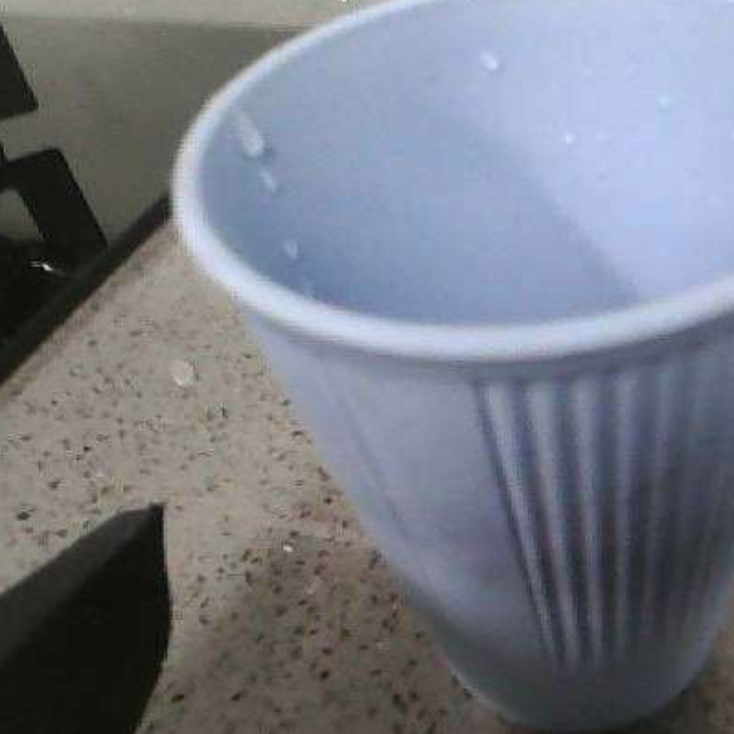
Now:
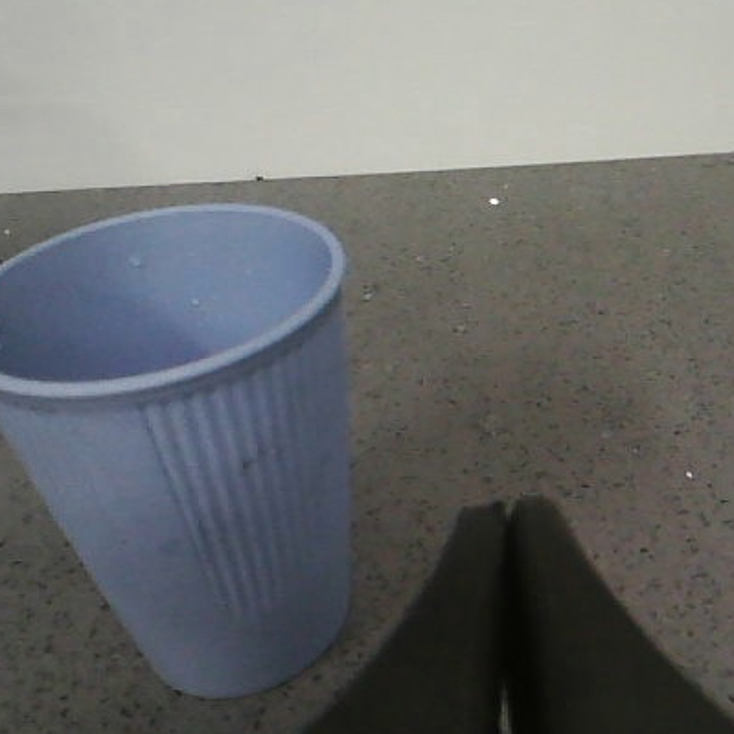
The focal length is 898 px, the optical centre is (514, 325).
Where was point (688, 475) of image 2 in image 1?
out of view
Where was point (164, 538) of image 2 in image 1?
[483, 564]
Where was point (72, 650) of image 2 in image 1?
[348, 577]
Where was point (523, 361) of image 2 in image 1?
out of view
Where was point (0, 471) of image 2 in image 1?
hidden
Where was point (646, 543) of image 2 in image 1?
out of view
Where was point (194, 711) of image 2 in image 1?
[486, 730]
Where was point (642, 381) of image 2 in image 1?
out of view
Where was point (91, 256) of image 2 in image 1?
[427, 46]
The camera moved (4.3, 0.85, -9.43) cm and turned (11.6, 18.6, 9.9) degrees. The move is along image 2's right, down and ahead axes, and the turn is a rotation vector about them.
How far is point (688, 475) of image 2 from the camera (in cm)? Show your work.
In image 1: out of view, so can't triangulate
Depth by eye ≈ 29.6 cm
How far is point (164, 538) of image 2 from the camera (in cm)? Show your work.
In image 1: (483, 564)
Lens distortion: small
Without the rotation = (483, 564) rotated by (-11.6, -18.6, -9.9) degrees = (229, 826)
Parallax in y = 826 - 538 = 288 px
Pixels from centre = 826 - 325 = 501 px
Depth = (focal length · move down - pixels from centre · move ahead) / parallax = (898 · 0.85 - 501 · (-9.43)) / 288 = (763.3 - (-4724.43)) / 288 = 5487.73 / 288 = 19.1 cm
